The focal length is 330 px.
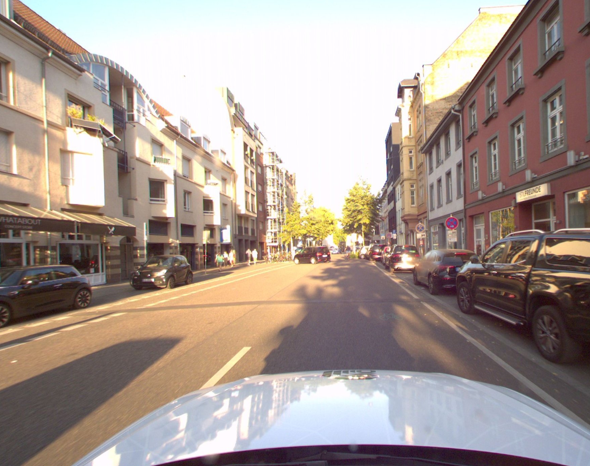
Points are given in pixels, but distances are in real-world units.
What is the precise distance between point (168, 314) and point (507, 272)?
782 cm

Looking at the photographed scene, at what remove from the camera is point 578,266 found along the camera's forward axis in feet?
11.3

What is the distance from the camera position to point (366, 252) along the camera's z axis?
126 ft

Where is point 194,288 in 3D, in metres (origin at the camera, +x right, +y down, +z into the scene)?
(-4.42, 2.49, 15.64)

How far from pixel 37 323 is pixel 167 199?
15680mm

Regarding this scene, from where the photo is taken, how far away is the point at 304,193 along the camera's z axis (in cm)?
5465

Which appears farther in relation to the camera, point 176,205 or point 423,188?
point 423,188

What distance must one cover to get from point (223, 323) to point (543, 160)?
11.5 m

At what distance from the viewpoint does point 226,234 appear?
34.0 meters

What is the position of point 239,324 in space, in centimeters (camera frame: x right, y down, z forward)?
(-109, 184, 685)

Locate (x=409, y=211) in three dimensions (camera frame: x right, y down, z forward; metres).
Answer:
(11.72, -2.14, 31.93)

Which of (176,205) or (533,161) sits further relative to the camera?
(176,205)

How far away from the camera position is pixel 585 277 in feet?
10.3

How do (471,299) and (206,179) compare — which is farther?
(206,179)

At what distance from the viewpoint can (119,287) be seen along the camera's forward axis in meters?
17.7

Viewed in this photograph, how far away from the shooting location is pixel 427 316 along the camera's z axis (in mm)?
6717

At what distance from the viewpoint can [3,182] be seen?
14363 millimetres

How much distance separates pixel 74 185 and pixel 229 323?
14.4 meters

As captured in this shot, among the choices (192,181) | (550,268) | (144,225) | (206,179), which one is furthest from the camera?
(206,179)

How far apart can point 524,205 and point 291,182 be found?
212ft

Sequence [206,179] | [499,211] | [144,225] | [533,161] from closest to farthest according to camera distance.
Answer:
[533,161] < [499,211] < [144,225] < [206,179]

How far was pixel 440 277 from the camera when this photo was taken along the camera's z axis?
931 cm

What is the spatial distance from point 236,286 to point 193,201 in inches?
648
